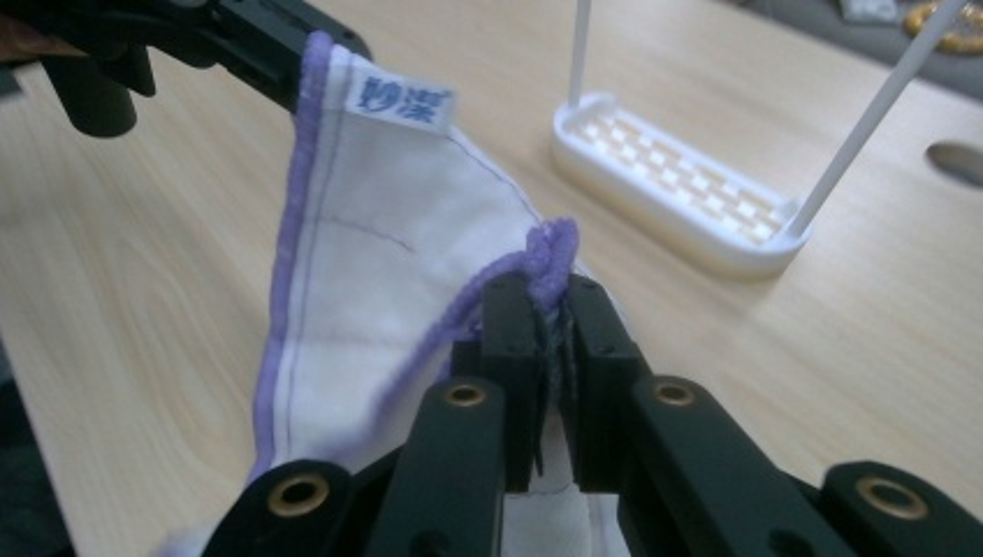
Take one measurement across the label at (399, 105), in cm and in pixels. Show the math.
Real size ≈ 1.2 cm
Endpoints: (396, 121), (407, 78)
Apparent size = √((407 − 396)² + (121 − 78)²) = 44 px
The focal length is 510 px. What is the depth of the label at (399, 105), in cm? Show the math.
Distance from the camera = focal length × real size / apparent size = 510 × 1.2 / 44 = 13.9 cm
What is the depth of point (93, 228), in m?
0.30
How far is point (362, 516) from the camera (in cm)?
5.7
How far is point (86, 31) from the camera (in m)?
0.16
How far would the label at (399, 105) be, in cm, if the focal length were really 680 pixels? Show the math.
Distance from the camera = focal length × real size / apparent size = 680 × 1.2 / 44 = 18.5 cm
